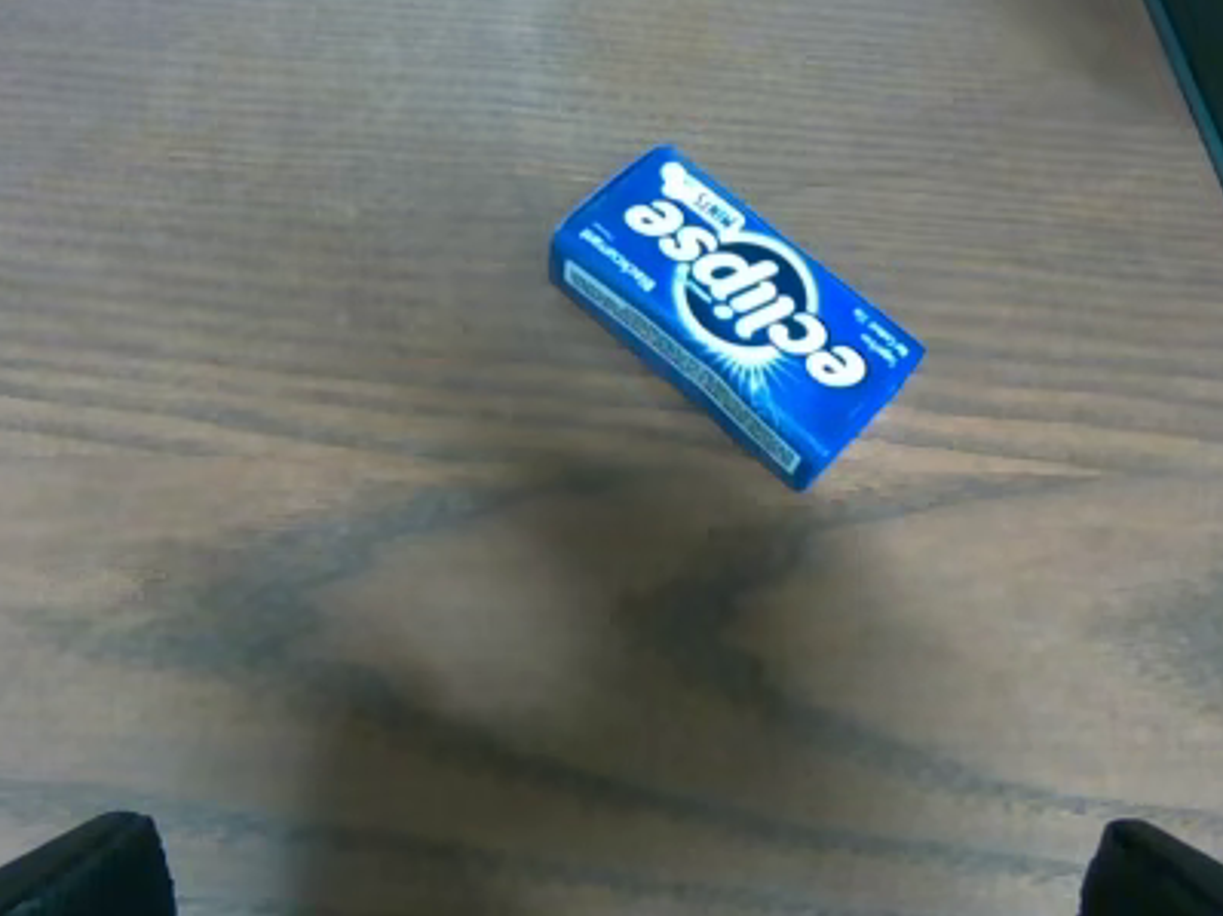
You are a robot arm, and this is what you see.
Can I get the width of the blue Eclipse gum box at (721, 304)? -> 38 millimetres
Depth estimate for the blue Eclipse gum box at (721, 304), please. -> 209 millimetres
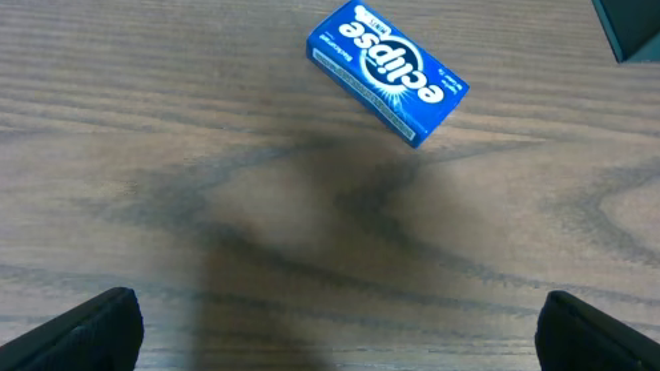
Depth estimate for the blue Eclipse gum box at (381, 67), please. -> 209 millimetres
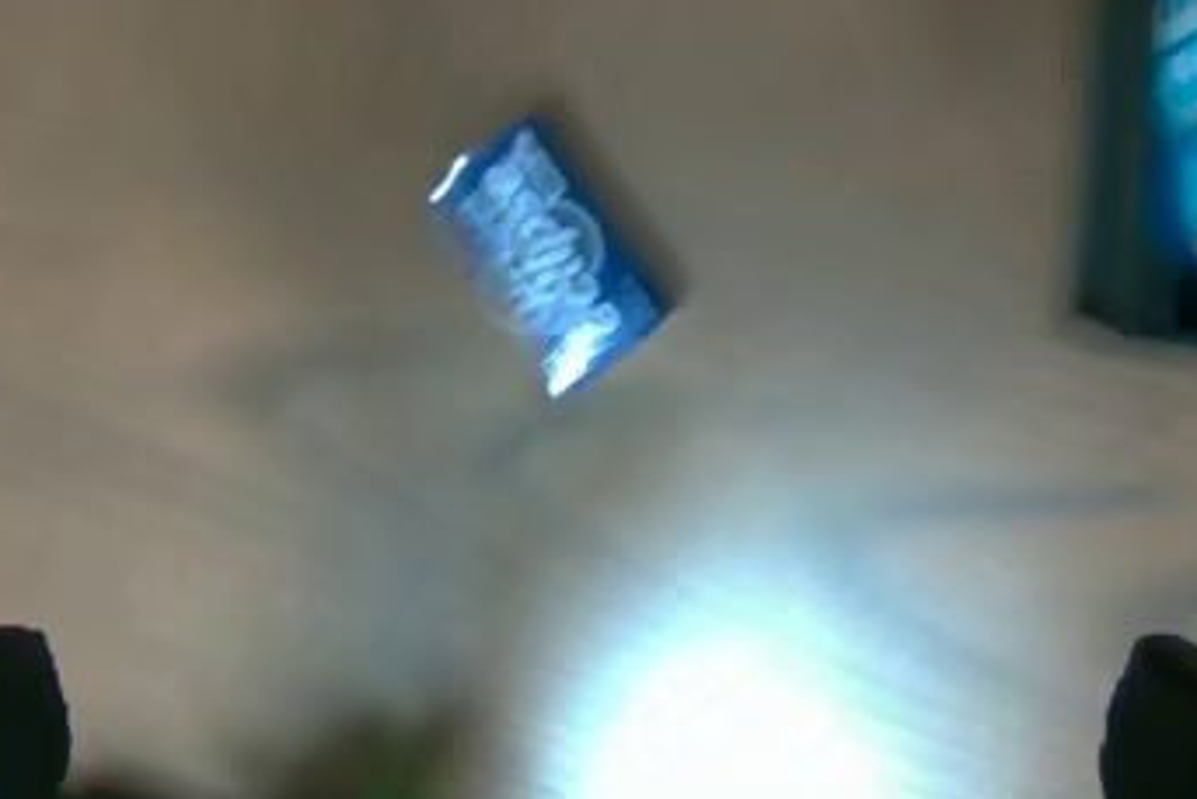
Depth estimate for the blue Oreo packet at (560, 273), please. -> 343 millimetres
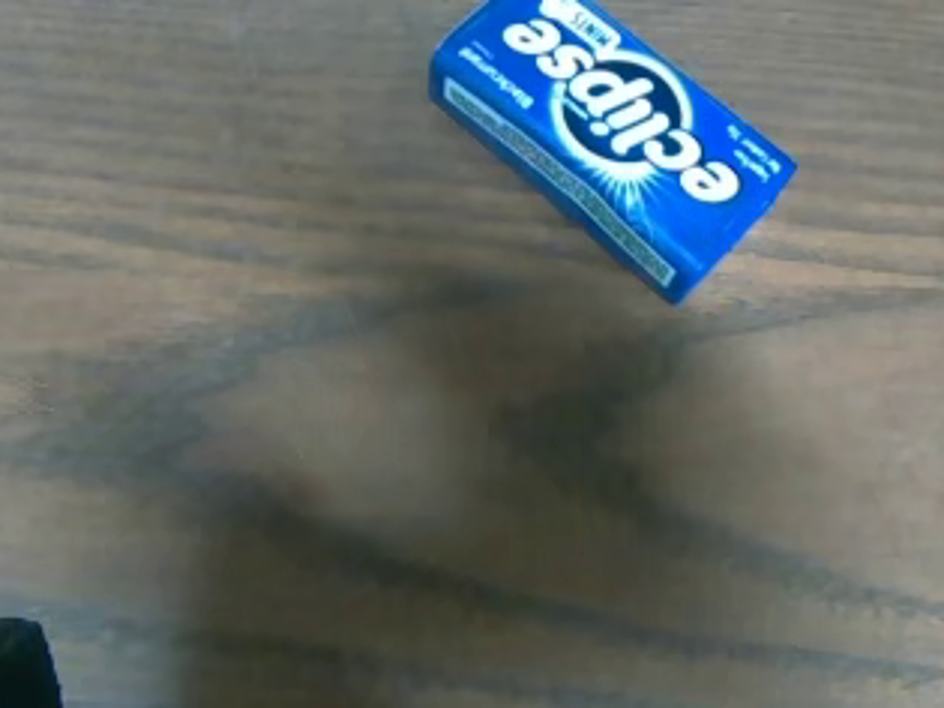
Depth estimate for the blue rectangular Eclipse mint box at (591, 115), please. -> 210 millimetres
